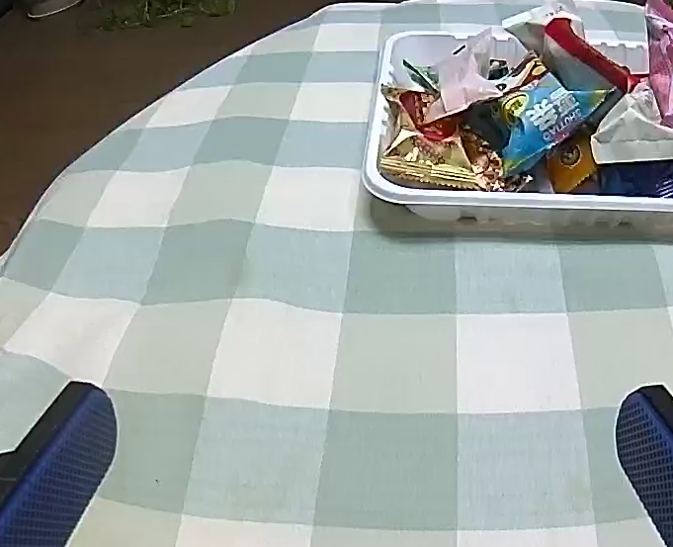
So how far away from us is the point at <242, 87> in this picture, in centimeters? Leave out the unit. 46
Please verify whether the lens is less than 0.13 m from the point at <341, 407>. No
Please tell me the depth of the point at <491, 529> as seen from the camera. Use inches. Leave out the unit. 9
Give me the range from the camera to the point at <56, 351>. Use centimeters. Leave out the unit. 28
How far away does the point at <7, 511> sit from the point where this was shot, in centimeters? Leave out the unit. 7
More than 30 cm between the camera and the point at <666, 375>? No
